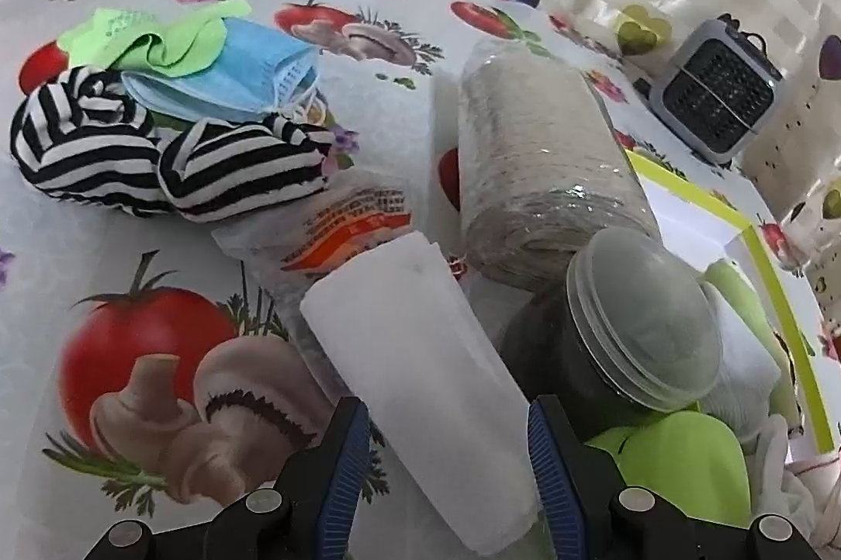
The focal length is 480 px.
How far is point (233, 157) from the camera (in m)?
0.141
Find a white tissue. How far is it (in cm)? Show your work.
Pixel: (392, 320)
Edges: (381, 431), (499, 359)
Span in the image = sqrt((499 - 381)^2 + (431 - 359)^2) = 138 px
Actual span: about 4.3 cm
Distance = focal length * actual span / span in the image = 480 * 4.3 / 138 = 15.0 cm
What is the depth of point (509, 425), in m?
0.142
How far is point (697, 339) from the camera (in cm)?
15.6
